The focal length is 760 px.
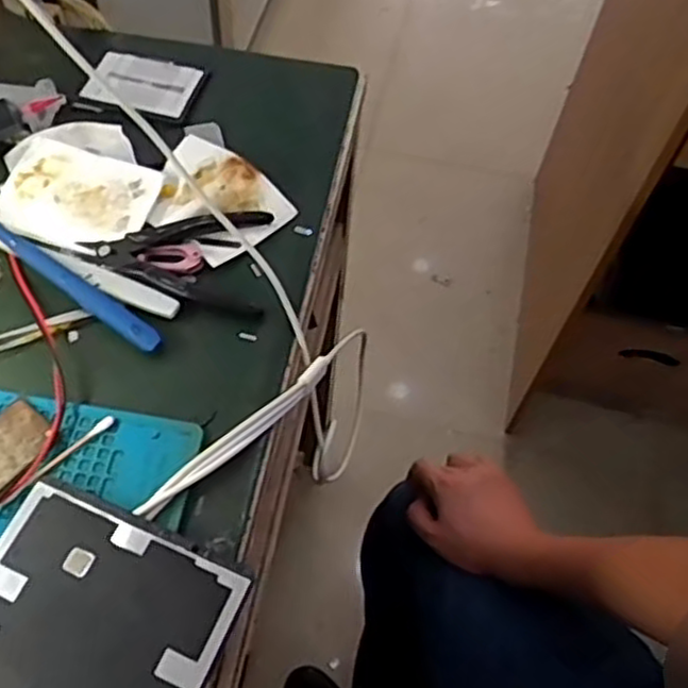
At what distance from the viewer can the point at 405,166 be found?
1.606 m

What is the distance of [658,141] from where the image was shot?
81.7 centimetres

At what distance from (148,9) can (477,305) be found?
2.578 feet

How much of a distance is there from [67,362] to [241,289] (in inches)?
4.43

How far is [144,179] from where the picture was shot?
50.4 cm

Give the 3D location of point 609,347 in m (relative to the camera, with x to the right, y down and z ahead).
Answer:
(0.406, 0.004, 1.182)

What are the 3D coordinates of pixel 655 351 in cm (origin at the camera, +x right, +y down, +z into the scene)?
(45.9, 1.0, 114.4)

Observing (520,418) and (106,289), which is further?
(520,418)

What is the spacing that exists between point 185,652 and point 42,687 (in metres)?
0.065

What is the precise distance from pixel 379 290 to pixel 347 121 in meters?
0.977

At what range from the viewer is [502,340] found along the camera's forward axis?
1.411 m

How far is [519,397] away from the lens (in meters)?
1.397

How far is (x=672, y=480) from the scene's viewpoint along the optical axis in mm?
1355

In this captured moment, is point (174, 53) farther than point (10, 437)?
Yes

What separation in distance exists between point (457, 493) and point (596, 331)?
0.581m

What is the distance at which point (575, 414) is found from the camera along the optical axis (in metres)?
1.329

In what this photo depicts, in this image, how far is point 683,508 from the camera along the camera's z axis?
4.541 ft

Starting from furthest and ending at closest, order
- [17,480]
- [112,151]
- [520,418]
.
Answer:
[520,418] → [112,151] → [17,480]

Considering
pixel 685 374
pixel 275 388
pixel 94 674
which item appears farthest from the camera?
pixel 685 374

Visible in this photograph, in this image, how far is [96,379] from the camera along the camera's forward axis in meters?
0.441

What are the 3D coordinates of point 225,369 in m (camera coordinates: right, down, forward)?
(-0.070, 0.015, 0.452)

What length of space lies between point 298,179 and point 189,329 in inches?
5.67

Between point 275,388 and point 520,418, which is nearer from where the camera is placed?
point 275,388
